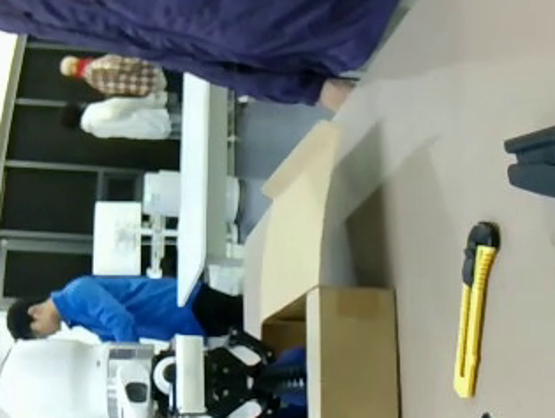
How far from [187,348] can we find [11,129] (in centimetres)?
667.6

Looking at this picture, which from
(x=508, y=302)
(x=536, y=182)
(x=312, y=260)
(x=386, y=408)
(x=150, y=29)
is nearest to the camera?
(x=536, y=182)

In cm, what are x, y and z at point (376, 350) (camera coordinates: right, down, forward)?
(10.0, 14.3, 63.7)

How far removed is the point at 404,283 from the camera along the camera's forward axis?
0.652 meters

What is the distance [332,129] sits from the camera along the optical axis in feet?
2.389

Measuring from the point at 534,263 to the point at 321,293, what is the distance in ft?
0.816

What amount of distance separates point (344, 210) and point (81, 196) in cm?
606.5

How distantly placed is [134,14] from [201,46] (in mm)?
119

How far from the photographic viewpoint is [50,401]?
65.5cm

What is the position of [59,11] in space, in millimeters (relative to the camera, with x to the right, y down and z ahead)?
(-287, -263, 789)

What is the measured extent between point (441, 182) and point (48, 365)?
0.458 meters

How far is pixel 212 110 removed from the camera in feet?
7.257

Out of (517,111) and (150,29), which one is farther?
(150,29)

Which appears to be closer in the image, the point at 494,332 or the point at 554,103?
the point at 554,103

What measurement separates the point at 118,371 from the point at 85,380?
0.048 metres

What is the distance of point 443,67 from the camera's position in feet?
1.948

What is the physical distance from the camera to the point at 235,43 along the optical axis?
83.3cm

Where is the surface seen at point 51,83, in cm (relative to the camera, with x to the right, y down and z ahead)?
(-250.6, -141.5, 678.7)

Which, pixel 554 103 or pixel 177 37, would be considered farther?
pixel 177 37

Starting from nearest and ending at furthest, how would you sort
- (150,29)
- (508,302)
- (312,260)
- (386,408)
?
(508,302) → (386,408) → (312,260) → (150,29)

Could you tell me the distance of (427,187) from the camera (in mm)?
617

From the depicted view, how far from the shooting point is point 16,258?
624.3 centimetres

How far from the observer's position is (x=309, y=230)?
2.351 ft
